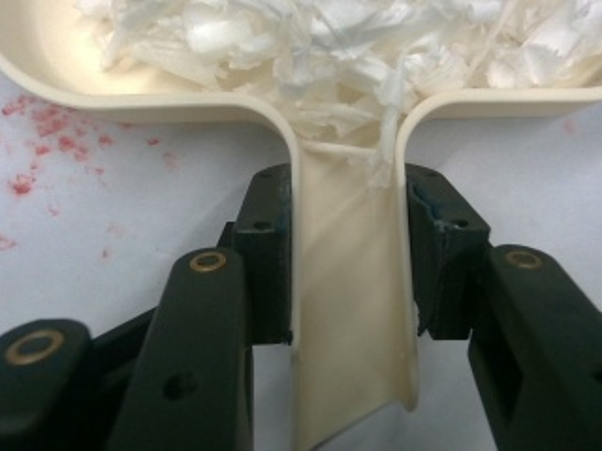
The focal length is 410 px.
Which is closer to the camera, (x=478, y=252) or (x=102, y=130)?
(x=478, y=252)

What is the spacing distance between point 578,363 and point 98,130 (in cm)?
11.9

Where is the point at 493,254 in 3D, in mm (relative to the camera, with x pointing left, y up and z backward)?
(-29, -4, -60)

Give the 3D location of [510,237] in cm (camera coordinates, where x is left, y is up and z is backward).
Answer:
(-5.6, -0.3, -10.6)

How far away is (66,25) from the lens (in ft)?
0.35

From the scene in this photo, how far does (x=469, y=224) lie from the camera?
63mm

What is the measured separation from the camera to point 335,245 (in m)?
0.09

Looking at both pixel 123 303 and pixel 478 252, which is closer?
pixel 478 252

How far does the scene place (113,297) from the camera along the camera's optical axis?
0.11m

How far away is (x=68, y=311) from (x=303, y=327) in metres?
0.07

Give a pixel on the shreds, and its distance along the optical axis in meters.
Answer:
[348,46], 0.085 meters

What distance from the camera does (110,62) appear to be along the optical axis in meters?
0.10

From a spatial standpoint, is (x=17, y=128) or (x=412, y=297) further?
(x=17, y=128)

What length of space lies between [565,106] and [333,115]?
2.00 inches

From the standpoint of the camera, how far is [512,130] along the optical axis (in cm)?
10.8

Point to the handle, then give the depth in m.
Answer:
(348, 282), 0.090 m

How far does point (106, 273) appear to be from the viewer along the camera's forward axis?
111 mm

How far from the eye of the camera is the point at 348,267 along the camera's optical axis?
0.09 meters
